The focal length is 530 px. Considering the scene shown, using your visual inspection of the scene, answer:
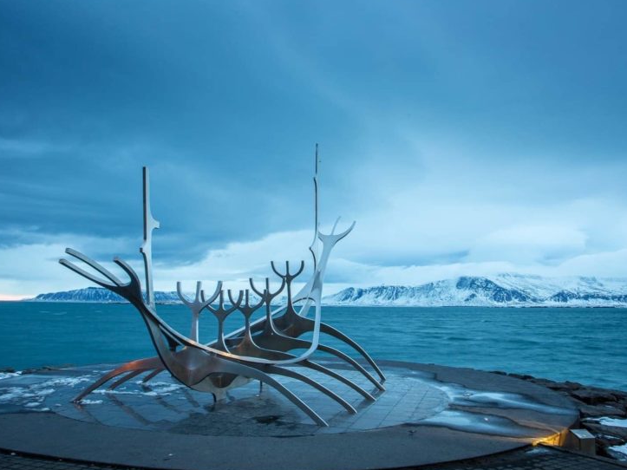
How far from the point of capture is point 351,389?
1494 centimetres

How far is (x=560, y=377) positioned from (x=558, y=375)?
1638 mm

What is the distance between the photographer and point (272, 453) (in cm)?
845

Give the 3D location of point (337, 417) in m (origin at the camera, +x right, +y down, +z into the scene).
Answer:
(0.52, 3.94, 11.36)

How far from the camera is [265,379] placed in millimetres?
11164

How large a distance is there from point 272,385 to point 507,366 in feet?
128

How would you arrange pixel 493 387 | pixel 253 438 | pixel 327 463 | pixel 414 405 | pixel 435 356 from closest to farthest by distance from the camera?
pixel 327 463 < pixel 253 438 < pixel 414 405 < pixel 493 387 < pixel 435 356

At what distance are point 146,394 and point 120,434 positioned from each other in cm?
468

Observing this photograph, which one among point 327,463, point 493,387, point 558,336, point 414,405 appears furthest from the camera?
point 558,336

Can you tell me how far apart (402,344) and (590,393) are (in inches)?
2028

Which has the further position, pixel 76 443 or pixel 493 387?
pixel 493 387

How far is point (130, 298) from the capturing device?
34.4ft

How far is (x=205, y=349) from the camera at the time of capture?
11742mm

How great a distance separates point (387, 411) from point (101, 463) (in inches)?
248

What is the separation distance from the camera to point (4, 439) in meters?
9.26

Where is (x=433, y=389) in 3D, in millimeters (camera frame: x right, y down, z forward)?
(3381, 4401, 14969)

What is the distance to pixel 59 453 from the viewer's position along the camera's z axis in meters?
8.43

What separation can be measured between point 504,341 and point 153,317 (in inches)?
2653

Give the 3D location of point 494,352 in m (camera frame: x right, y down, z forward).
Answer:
(19.45, 12.71, 56.84)

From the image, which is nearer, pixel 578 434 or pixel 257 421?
pixel 578 434

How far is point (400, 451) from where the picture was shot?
8609 mm

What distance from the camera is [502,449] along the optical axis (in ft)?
28.9

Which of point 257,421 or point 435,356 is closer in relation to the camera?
point 257,421
